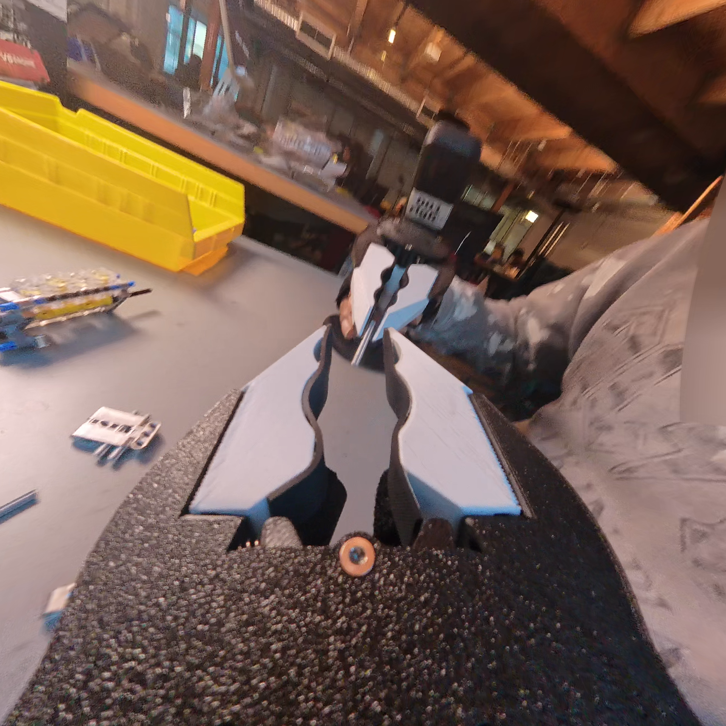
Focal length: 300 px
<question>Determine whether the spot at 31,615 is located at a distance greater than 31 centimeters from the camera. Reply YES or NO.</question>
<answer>NO.</answer>
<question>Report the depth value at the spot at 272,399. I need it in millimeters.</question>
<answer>92 millimeters.</answer>
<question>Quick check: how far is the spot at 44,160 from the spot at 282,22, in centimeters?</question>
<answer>714 centimeters.</answer>
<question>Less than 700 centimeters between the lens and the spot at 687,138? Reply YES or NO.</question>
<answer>YES.</answer>
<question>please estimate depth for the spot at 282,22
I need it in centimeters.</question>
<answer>496 centimeters.</answer>
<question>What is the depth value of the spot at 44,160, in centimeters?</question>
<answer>32 centimeters.</answer>
